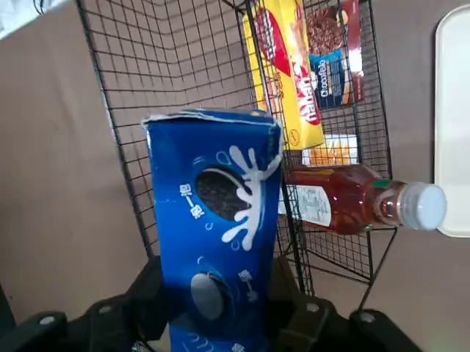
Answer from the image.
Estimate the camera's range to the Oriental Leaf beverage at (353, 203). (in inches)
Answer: Close to 11.1 in.
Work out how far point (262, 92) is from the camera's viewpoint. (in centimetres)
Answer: Estimated at 41.1 cm.
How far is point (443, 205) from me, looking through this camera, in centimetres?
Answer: It's 23.7 cm away.
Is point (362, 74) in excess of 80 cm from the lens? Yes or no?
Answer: no
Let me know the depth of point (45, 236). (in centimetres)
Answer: 104.1 cm.
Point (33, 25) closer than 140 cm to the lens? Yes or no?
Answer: yes
